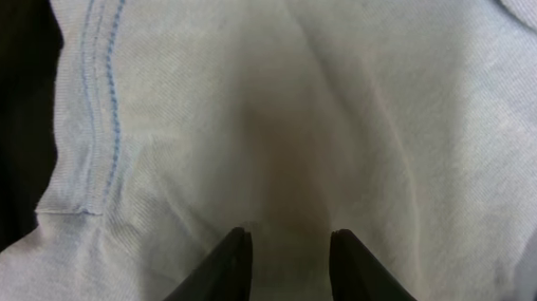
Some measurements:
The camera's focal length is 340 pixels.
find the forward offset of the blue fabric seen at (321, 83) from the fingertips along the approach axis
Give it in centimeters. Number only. 2.5
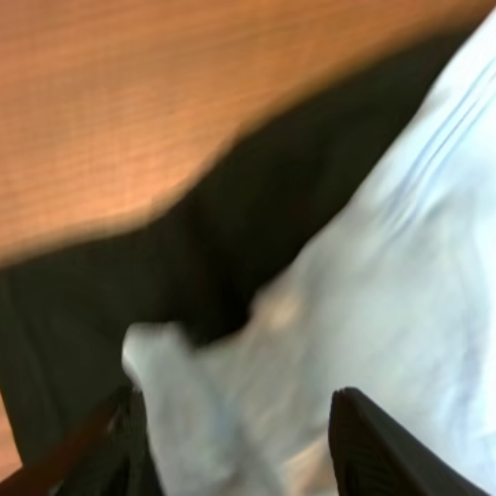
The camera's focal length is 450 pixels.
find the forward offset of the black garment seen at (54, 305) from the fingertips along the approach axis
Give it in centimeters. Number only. 5.8
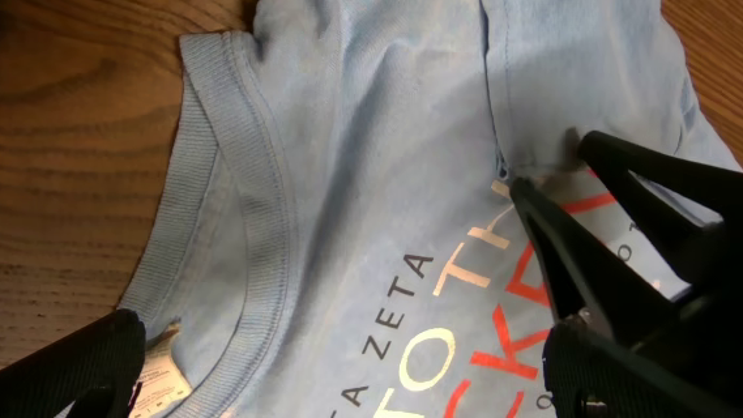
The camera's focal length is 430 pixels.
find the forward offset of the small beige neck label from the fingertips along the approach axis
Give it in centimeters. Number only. 4.9
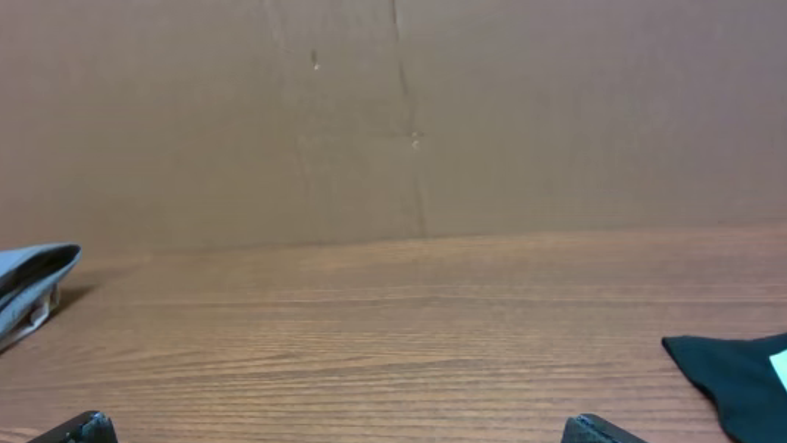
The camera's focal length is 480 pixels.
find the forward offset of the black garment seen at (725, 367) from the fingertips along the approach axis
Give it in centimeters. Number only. 19.7
